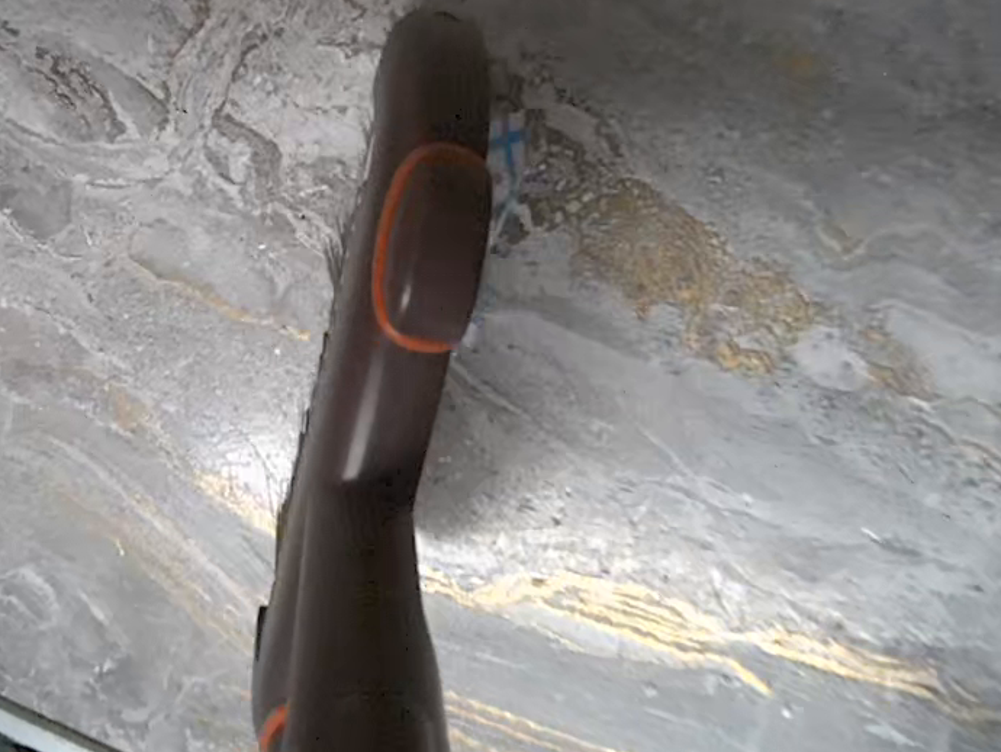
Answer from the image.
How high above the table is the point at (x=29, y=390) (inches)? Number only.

0.0

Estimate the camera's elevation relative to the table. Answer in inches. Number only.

10.0

